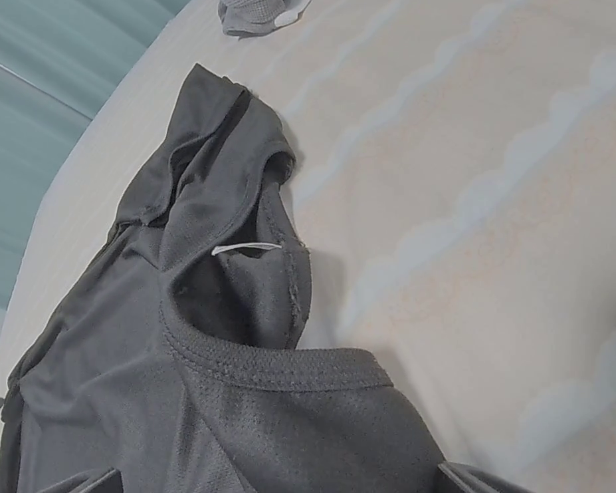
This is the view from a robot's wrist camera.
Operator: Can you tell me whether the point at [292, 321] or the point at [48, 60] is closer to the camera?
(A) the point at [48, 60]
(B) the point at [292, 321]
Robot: B
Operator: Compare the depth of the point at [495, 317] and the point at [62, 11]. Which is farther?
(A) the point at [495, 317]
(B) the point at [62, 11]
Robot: B
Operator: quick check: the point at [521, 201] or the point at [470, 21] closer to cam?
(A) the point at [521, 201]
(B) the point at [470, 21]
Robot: A
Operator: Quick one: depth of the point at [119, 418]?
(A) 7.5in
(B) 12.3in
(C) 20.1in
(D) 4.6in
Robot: A
